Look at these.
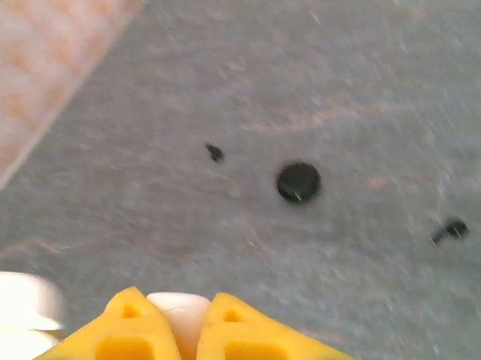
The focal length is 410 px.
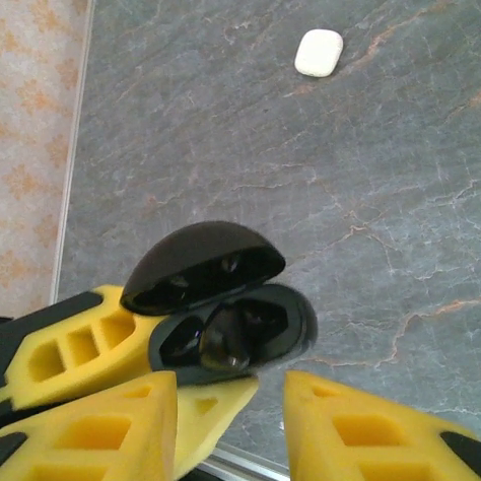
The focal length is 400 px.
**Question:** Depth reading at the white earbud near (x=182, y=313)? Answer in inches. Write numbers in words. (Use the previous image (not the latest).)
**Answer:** Three inches.

